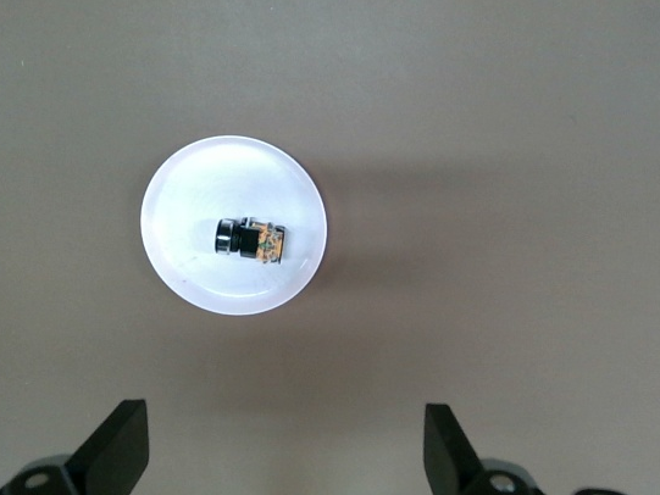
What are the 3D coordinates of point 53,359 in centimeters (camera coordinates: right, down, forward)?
(-31.3, 12.6, 52.4)

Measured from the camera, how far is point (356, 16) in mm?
434

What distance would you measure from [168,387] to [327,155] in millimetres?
318

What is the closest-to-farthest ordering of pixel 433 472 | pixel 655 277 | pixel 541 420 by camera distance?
pixel 433 472 < pixel 655 277 < pixel 541 420

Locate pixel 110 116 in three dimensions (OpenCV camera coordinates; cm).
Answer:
(-21.5, -12.8, 45.4)

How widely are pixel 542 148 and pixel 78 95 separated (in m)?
0.458

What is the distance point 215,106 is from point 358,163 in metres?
0.150

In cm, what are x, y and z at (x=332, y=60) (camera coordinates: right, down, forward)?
(0.2, -17.8, 44.5)

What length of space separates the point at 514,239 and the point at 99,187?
43.2 cm

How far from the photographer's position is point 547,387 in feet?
1.792

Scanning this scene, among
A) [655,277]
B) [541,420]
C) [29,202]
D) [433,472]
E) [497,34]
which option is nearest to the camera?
[433,472]

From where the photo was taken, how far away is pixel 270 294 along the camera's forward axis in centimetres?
50.1

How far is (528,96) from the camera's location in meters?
0.458

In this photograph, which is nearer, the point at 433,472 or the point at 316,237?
the point at 433,472

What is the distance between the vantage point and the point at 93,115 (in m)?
0.453

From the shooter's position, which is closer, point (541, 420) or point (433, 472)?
point (433, 472)

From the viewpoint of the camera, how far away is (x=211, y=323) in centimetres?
51.7

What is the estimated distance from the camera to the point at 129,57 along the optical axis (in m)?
0.440

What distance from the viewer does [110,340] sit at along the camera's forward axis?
52.0 cm

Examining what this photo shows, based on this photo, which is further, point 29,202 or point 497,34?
point 29,202

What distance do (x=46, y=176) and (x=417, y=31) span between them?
39.2cm

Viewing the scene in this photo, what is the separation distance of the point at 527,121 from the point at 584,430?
0.372 metres

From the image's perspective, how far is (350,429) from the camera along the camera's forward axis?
55.7cm
